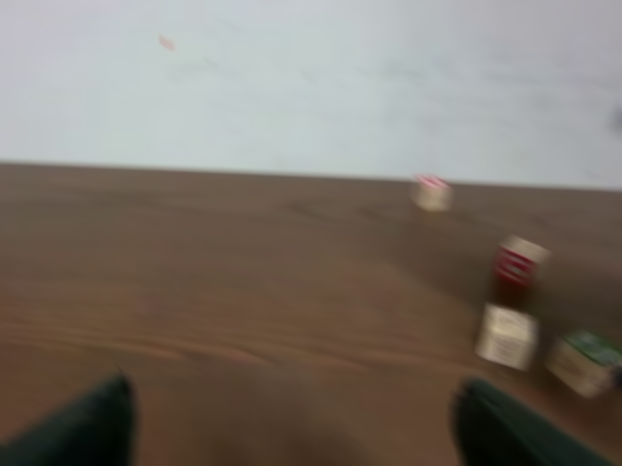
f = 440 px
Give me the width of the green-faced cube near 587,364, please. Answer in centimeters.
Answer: 4 centimeters
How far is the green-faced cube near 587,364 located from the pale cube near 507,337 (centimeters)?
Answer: 5 centimeters
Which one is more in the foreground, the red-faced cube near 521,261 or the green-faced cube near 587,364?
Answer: The green-faced cube
